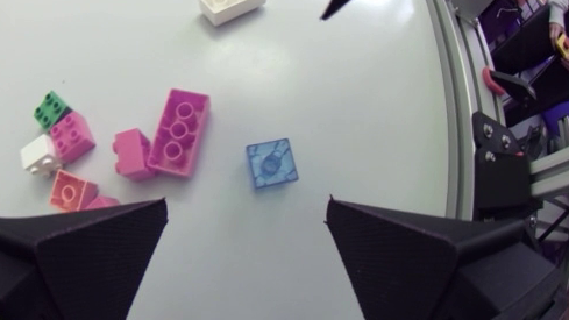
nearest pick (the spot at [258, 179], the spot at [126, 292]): the spot at [126, 292]
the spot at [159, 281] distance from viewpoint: 0.171 m
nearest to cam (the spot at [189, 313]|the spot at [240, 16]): the spot at [189, 313]
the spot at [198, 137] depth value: 0.181 m
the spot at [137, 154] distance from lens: 0.160 m
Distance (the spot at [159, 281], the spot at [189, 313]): 0.034 m
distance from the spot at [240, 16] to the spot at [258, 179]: 0.169 m
